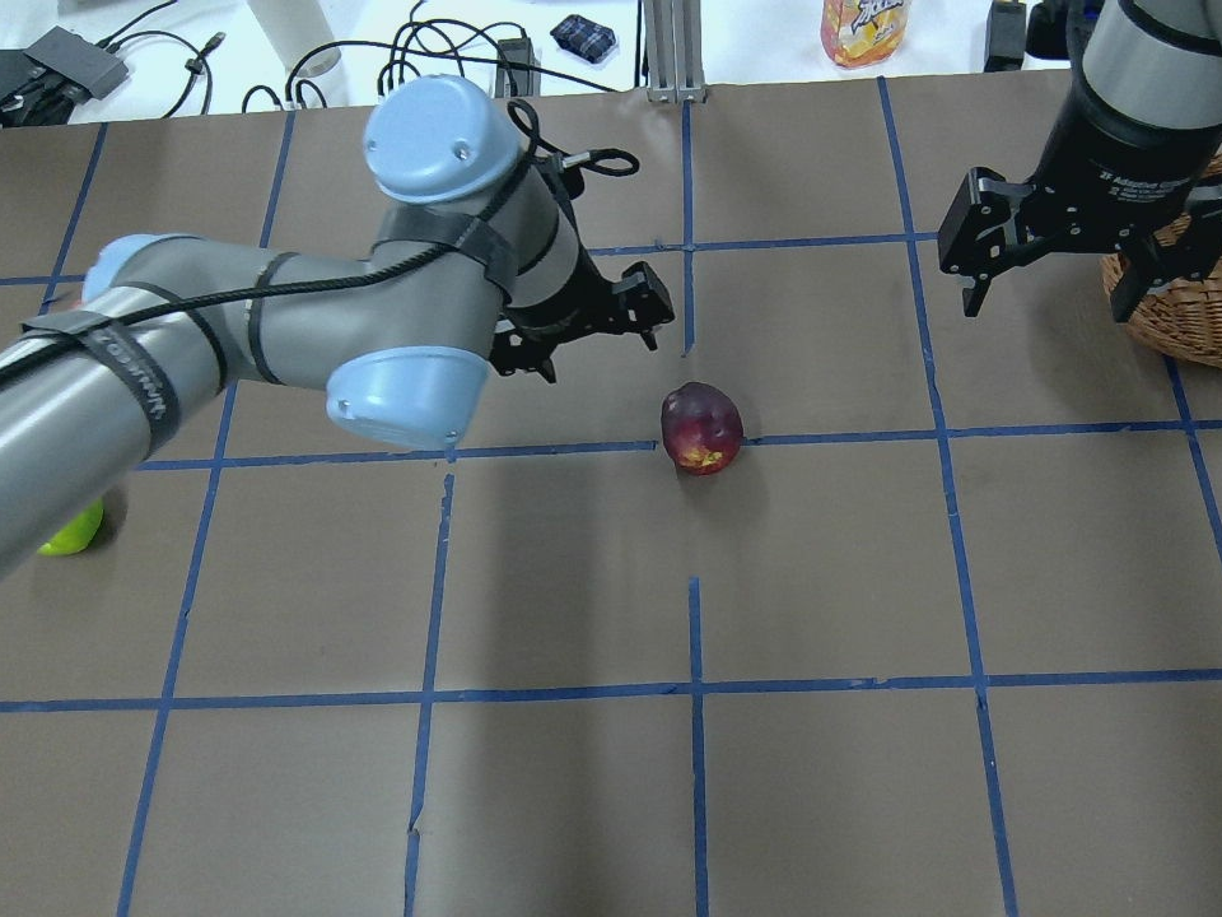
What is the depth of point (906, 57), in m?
1.17
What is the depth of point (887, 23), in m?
1.13
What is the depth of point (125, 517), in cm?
88.1
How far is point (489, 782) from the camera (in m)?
0.76
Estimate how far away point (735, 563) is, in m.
0.83
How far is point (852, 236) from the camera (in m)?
0.98
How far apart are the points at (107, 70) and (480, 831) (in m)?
1.17
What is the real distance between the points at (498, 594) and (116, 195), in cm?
70.4
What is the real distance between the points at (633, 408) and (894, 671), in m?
0.36
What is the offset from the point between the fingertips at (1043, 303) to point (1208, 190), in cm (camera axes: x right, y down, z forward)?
4.8, -4.4, -9.4
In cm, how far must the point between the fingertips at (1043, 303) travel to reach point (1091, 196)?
13.3
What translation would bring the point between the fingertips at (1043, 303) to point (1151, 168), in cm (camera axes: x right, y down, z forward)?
-1.3, -3.6, -15.2
